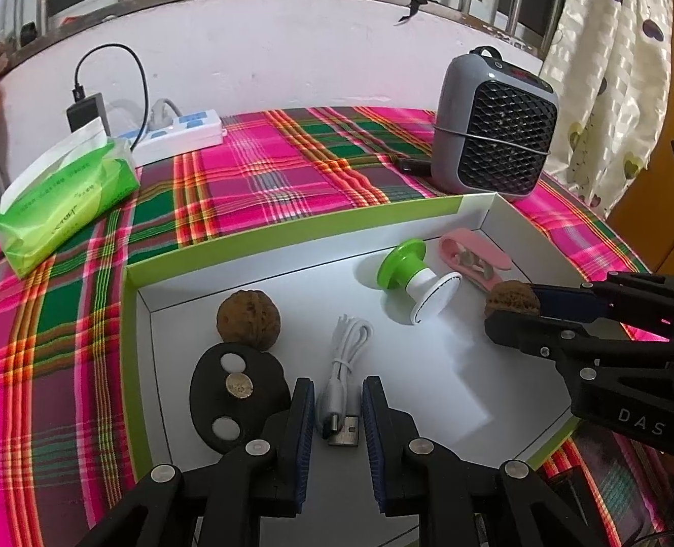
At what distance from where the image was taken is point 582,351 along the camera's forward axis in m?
0.092

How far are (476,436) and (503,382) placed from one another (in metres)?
0.035

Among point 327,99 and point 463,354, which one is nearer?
point 463,354

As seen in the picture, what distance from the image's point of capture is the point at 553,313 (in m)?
0.144

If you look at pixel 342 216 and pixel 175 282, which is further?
pixel 342 216

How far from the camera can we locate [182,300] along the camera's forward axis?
14.9 centimetres

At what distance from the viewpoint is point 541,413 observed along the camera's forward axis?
124mm

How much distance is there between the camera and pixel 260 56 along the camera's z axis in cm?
36.6

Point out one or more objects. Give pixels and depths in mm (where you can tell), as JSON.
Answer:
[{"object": "green tissue pack", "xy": [63, 205]}, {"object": "white power strip", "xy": [180, 133], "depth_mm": 276}, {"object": "white USB cable", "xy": [344, 368]}, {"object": "bench", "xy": [246, 175], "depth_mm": 256}]

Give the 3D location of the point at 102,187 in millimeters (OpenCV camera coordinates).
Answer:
(-182, -73, 188)

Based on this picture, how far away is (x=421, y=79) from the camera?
1.538 ft

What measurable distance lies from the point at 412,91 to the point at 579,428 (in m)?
0.549

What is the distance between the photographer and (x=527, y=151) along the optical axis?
222 millimetres

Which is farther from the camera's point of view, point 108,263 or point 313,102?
point 313,102

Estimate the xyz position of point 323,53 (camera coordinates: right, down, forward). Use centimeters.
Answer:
(-2.0, -34.0, 39.3)

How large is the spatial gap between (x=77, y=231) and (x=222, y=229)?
5.42 inches

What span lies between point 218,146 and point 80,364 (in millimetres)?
262

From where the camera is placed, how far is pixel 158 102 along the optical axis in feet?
0.938
